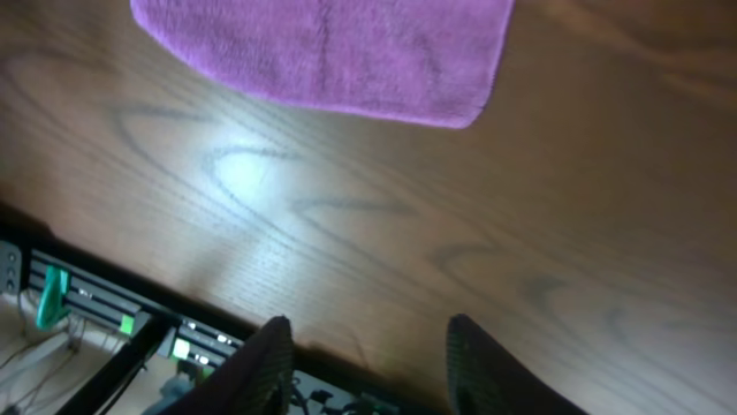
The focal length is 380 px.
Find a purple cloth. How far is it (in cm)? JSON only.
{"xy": [393, 59], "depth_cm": 29.4}
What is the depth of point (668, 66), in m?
0.275
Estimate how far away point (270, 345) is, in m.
0.075
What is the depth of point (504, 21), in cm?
27.7
